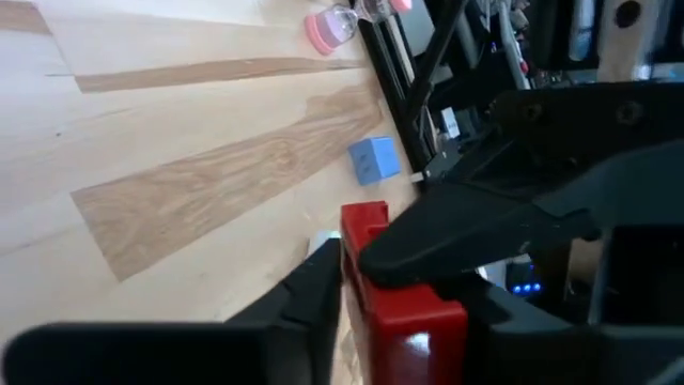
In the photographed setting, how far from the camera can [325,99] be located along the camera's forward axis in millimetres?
354

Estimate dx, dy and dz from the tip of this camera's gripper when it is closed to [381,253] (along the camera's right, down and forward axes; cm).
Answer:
(-0.2, -0.6, -3.6)

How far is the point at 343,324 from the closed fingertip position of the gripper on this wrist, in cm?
20.3

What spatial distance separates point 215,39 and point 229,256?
15.5 cm

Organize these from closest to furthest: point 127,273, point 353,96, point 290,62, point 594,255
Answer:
point 594,255 < point 127,273 < point 290,62 < point 353,96

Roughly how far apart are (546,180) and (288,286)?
0.065 meters

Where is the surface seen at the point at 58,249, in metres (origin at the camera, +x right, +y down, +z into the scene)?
(-0.121, 0.024, 0.146)

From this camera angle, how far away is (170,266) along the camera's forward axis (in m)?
0.183

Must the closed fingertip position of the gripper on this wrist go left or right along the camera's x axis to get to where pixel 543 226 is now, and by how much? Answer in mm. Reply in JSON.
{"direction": "right", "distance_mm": 34}

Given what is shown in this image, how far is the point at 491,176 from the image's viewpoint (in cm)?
9.3

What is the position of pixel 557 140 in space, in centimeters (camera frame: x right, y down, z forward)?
(6.1, -1.5, 9.8)

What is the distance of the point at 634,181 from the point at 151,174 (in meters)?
0.201

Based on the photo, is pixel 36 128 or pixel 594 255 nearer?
pixel 594 255

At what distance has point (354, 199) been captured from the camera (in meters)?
0.353

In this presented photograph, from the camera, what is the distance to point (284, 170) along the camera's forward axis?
27.7 centimetres

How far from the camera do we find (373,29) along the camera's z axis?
470mm

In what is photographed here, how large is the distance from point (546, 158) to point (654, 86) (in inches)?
1.13

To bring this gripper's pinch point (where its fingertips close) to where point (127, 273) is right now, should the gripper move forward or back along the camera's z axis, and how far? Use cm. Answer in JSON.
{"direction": "forward", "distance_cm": 5.7}

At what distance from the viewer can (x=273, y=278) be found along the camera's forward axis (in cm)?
24.0

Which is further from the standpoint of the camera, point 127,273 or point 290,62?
point 290,62

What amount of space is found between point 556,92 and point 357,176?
27.5 centimetres

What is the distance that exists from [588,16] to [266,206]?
206mm

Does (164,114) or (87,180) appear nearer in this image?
(87,180)

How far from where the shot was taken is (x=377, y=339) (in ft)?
0.202

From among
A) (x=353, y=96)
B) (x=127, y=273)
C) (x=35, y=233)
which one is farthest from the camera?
(x=353, y=96)

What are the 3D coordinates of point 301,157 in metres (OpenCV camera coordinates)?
(-0.034, -0.031, 0.299)

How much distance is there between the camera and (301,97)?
0.321m
